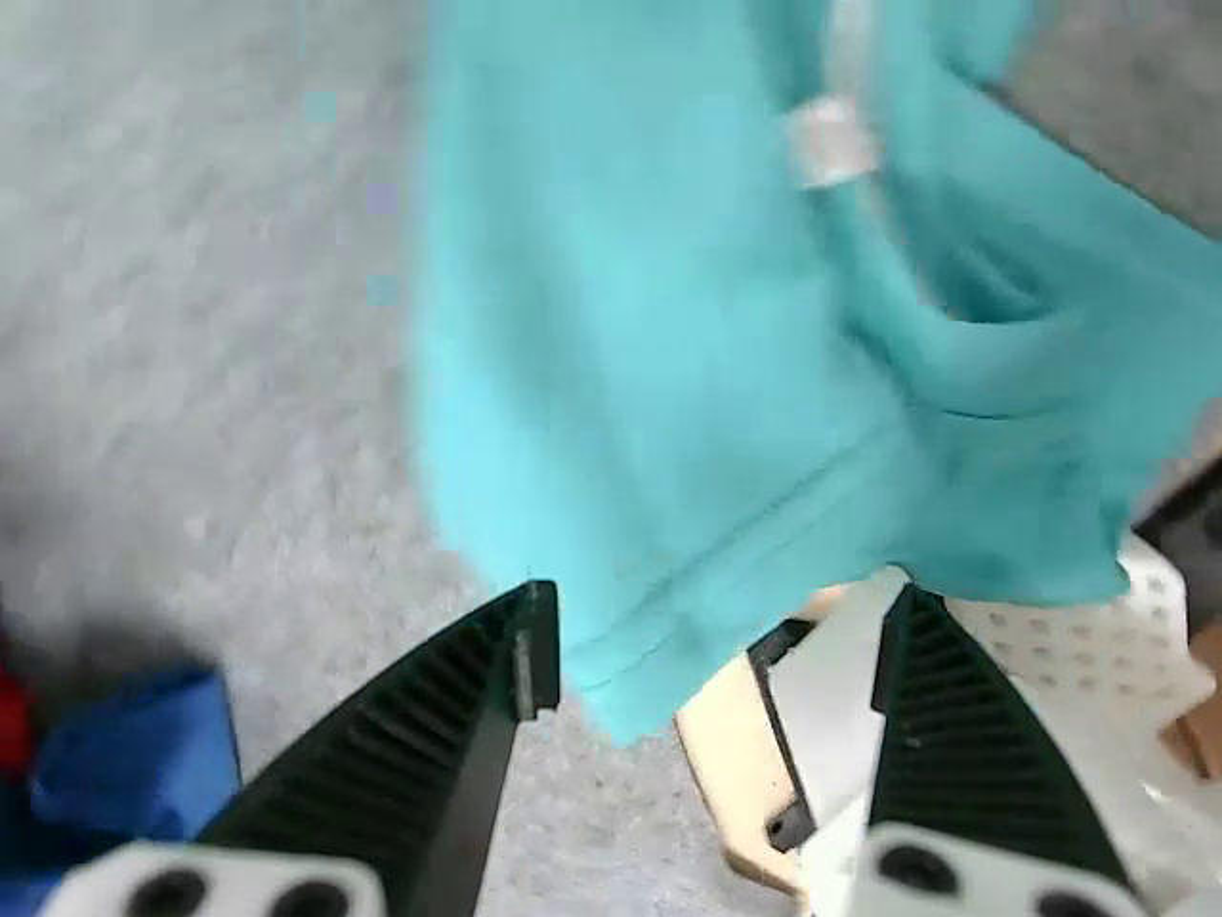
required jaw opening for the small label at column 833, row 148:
0.6 in
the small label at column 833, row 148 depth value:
6.8 in
